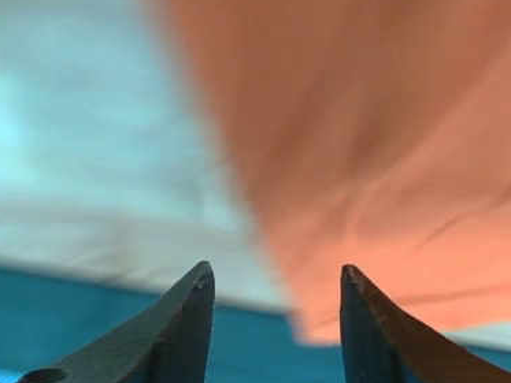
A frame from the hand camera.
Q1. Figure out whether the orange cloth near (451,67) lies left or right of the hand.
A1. Right

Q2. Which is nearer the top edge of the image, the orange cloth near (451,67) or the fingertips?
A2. The orange cloth near (451,67)

